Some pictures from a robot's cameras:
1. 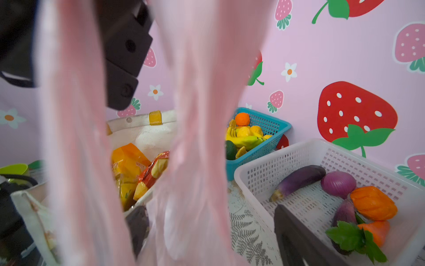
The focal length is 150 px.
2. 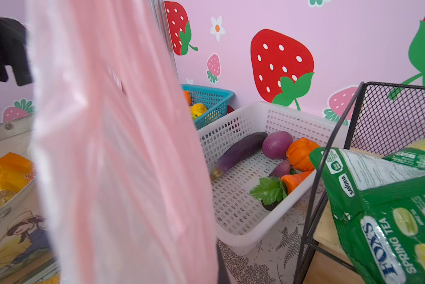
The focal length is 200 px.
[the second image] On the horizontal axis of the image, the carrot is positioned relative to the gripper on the right.
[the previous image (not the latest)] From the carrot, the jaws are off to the left as seen in the photo.
